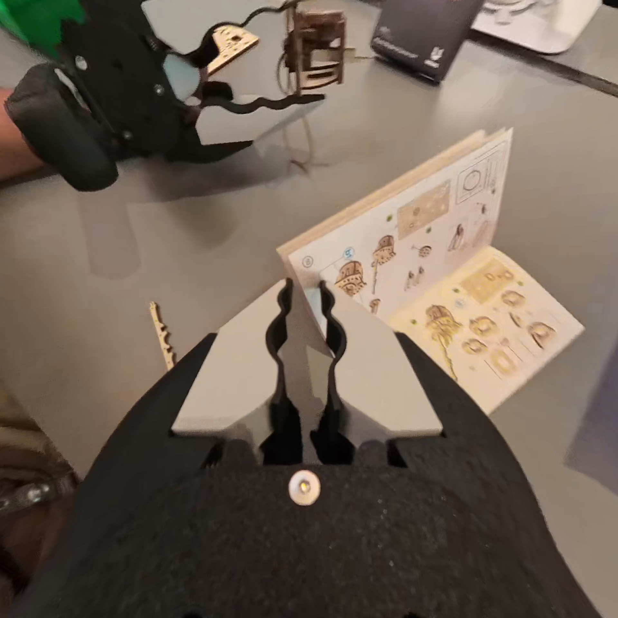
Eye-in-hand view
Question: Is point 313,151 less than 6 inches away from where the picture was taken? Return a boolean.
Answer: False

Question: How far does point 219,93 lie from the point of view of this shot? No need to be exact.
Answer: Looks like 21 centimetres.

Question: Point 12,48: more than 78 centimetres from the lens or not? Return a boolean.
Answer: False

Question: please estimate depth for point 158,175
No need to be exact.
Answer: Roughly 26 centimetres.

